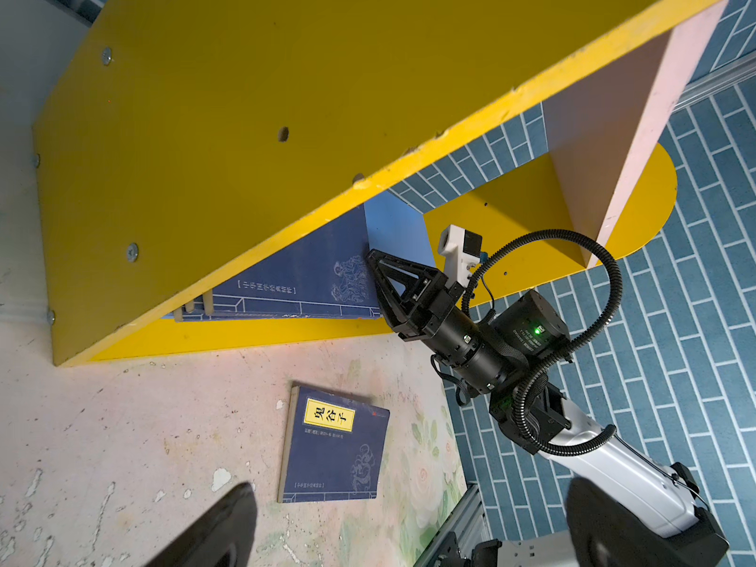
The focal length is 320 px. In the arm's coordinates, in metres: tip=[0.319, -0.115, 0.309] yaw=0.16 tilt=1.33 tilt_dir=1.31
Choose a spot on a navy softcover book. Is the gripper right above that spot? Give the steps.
Navy softcover book: at (335, 428)
Spot straight below the gripper: (38, 532)
Offset right in the picture ≈ 0.259 m
Offset up in the picture ≈ 0.128 m
Picture right, in the arm's axes = (cos(yaw), sin(yaw)) = (cos(0.16), sin(0.16)) = (0.987, 0.159)
Picture up, in the arm's axes = (-sin(yaw), cos(yaw)) = (-0.159, 0.987)
Move = offset right × picture right + offset up × picture up = 0.259 × (0.987, 0.159) + 0.128 × (-0.159, 0.987) = (0.235, 0.168) m
New position = tip + move = (0.319, -0.115) + (0.235, 0.168) = (0.554, 0.053) m
Length of the move = √(0.235² + 0.168²) = 0.289 m
Lined up (within 0.02 m)? 0.289 ≥ 0.02, so no
